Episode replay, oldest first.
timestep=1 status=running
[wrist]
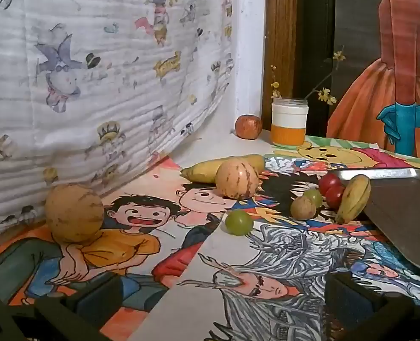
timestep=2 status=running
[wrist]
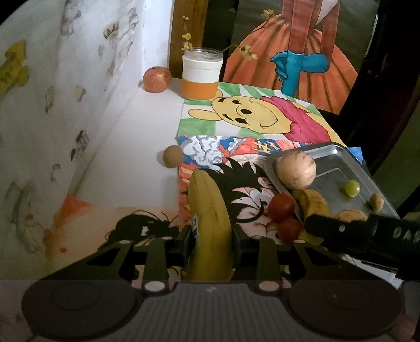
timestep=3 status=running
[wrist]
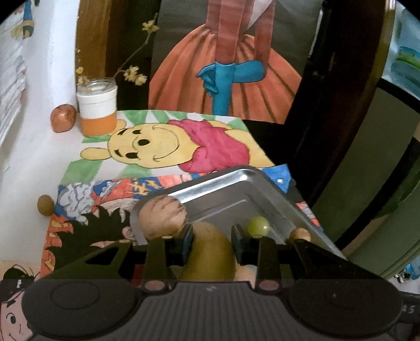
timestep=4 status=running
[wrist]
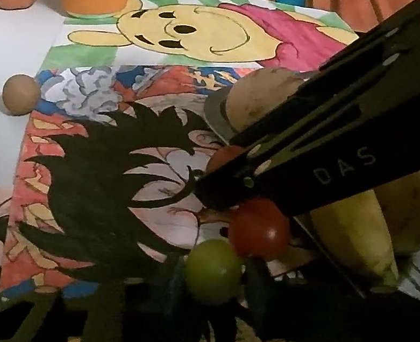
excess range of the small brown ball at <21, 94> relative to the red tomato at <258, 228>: 6.4 cm
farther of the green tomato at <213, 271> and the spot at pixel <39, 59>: the spot at pixel <39, 59>
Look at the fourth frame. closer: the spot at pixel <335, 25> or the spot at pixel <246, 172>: the spot at pixel <246, 172>
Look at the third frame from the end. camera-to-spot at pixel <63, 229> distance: 14.9 cm
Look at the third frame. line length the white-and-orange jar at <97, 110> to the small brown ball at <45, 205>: 20.4 cm
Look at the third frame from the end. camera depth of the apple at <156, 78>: 36.3 cm
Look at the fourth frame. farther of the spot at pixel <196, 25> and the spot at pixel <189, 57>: the spot at pixel <196, 25>
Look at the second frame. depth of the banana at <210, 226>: 13.4 cm
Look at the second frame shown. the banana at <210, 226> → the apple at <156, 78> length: 36.0 cm
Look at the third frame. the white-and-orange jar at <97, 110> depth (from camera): 30.0 cm
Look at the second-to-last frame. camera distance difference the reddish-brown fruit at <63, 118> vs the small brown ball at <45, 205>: 12.7 cm
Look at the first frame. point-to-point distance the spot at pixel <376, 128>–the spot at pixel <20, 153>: 97.1 cm
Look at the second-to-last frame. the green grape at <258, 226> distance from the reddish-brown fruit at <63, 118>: 42.0 cm
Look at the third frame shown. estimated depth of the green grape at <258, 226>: 21.6 cm
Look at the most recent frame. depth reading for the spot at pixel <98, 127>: 24.7 cm
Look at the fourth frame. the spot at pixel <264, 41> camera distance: 41.2 cm
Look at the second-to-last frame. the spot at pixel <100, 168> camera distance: 27.5 cm
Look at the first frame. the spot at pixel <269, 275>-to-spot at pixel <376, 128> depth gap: 67.1 cm
